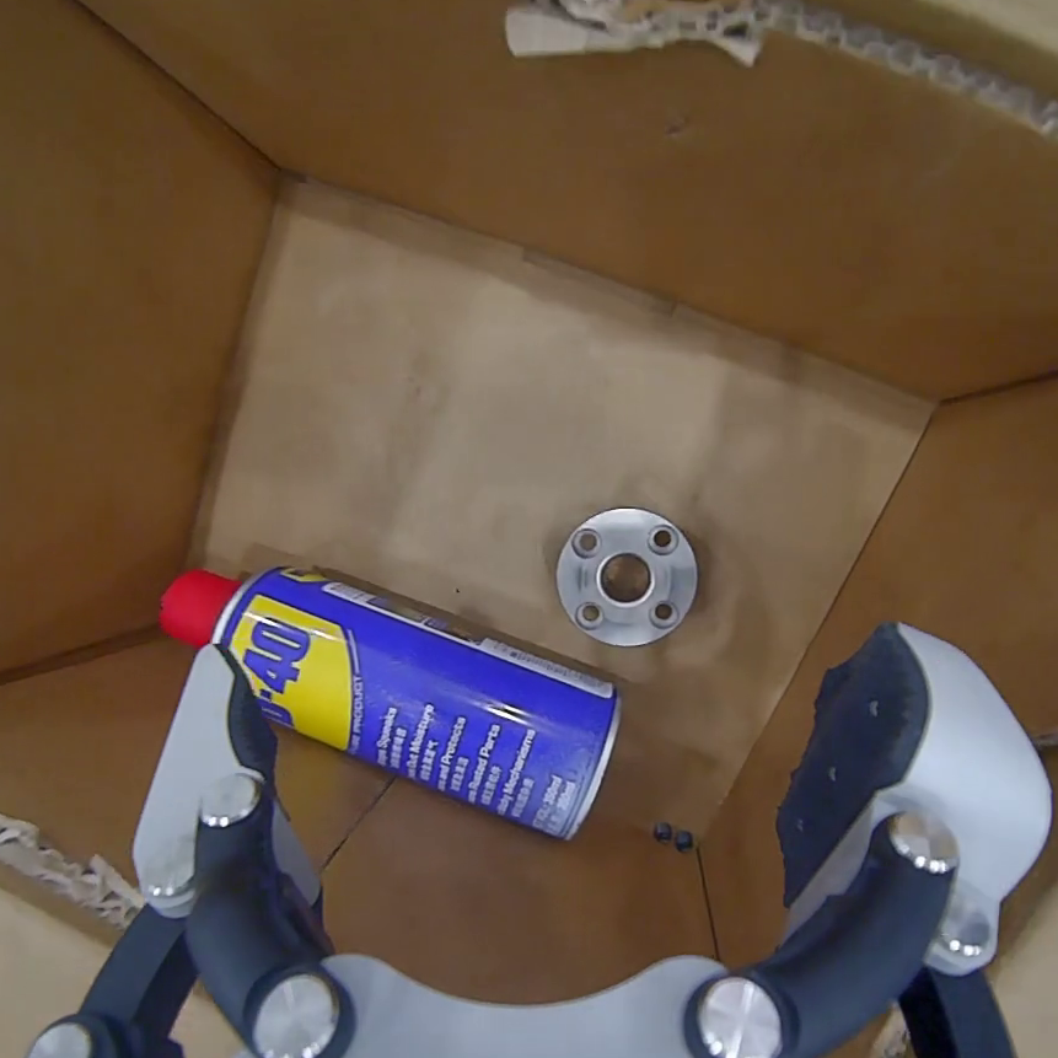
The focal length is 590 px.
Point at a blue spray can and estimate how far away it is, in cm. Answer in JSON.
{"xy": [418, 704], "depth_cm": 21.6}
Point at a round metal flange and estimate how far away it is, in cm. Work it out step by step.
Location: (629, 578)
Edges: (557, 577), (697, 577)
Span in the image = 697 - 557 = 140 px
Actual span: about 5.6 cm
Distance from the camera = focal length * actual span / span in the image = 590 * 5.6 / 140 = 23.6 cm
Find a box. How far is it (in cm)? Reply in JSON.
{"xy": [27, 363], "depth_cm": 17.9}
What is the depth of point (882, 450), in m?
0.23
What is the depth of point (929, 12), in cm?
7.5
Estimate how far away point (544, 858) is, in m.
0.24
